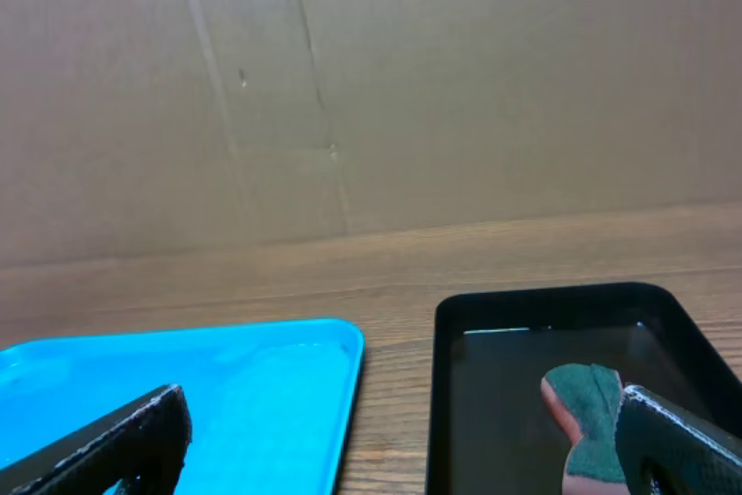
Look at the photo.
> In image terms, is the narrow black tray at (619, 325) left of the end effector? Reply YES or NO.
NO
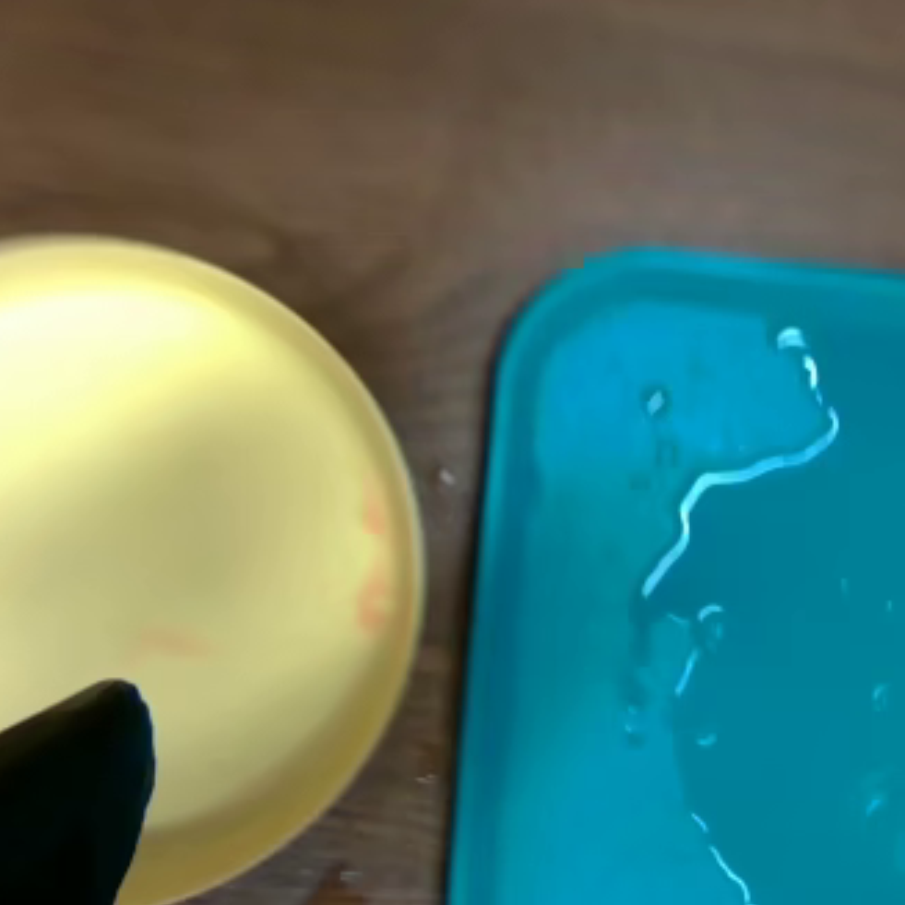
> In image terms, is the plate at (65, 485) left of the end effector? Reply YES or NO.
YES
